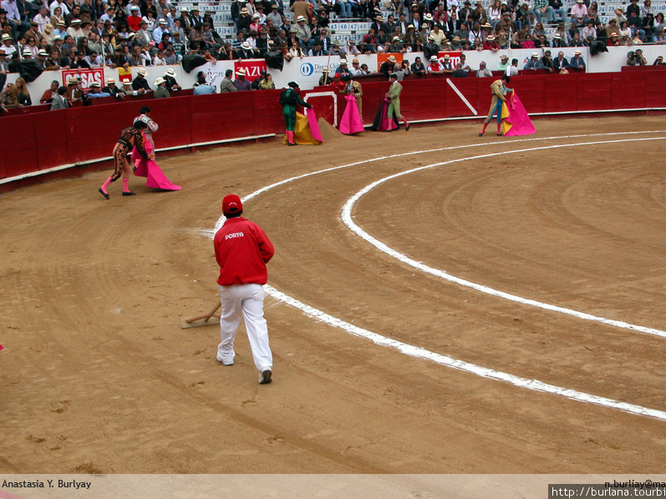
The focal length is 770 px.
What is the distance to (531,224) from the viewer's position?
1119 centimetres

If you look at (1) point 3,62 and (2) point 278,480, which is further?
(1) point 3,62

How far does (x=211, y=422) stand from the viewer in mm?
5468

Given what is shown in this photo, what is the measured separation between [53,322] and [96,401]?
2102mm

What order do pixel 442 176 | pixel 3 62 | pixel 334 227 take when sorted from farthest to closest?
1. pixel 3 62
2. pixel 442 176
3. pixel 334 227

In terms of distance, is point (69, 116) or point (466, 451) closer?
point (466, 451)

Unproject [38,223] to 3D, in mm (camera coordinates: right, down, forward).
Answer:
(-4628, -413, 12086)

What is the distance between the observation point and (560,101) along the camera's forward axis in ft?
83.1

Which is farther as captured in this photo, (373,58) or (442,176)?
(373,58)

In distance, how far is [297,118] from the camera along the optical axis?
66.4 feet

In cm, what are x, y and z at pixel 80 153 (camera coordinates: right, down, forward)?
(-546, -209, 1666)

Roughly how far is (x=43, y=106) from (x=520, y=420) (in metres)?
15.0

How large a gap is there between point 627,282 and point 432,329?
8.55 ft

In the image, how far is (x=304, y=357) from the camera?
6642 mm

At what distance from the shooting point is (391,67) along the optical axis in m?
25.1

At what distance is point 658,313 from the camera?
24.5ft

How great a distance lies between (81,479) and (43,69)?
53.3 feet

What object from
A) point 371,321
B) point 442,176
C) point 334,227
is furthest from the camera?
point 442,176

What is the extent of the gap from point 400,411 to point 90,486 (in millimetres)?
2169

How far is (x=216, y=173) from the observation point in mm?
16241

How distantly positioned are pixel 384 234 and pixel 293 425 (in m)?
5.69

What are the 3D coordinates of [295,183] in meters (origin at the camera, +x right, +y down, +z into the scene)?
(-0.72, -1.27, 14.82)

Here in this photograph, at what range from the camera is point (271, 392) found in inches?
236
